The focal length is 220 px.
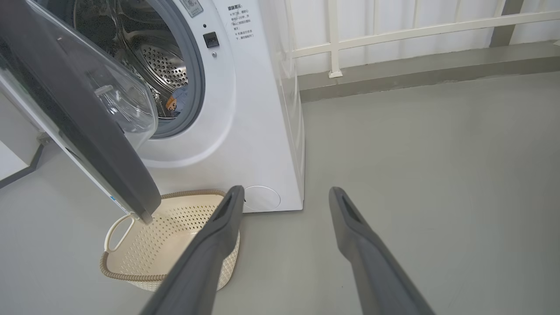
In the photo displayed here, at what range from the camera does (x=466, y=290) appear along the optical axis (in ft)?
1.158

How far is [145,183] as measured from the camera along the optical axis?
0.242m

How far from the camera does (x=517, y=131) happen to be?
644 mm

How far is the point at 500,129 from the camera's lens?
26.36 inches

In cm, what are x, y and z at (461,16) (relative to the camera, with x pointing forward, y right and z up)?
(95.6, 85.5, 65.3)

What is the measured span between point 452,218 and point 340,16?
3.209 feet

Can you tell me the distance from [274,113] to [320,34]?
2.828 ft

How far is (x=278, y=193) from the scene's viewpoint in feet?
1.800

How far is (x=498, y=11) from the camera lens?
91.1 centimetres

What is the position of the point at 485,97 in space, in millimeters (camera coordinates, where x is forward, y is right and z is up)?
(852, 853, 242)

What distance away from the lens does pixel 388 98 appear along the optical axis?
101.5 centimetres

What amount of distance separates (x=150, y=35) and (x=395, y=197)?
861 mm

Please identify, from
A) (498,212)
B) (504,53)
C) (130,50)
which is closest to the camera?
(498,212)

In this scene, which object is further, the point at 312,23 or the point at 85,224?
the point at 312,23

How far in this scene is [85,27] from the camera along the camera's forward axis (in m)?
0.492

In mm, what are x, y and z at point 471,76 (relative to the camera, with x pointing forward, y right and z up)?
(1032, 959, 395)

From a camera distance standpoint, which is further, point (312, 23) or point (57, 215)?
point (312, 23)

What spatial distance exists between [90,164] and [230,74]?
265 millimetres

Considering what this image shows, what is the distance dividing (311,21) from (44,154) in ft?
6.221

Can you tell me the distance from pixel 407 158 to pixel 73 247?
1092 millimetres

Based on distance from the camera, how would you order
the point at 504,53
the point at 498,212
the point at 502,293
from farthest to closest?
1. the point at 504,53
2. the point at 498,212
3. the point at 502,293

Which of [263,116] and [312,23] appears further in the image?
[312,23]

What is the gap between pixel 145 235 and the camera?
0.568m
